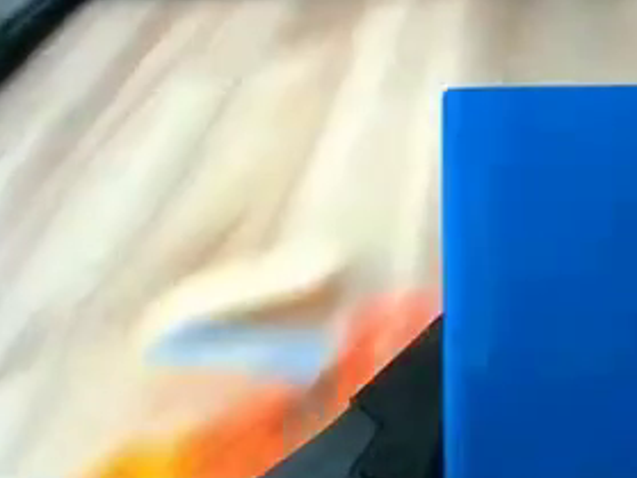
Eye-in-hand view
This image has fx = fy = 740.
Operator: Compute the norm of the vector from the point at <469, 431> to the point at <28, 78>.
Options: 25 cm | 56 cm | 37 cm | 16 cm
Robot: 56 cm
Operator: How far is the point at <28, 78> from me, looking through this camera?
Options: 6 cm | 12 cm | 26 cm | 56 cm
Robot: 56 cm
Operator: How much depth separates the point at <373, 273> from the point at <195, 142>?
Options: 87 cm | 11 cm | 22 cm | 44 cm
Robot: 11 cm
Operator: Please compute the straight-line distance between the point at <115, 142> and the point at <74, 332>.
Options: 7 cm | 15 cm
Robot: 15 cm
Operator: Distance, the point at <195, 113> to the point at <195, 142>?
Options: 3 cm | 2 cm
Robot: 3 cm
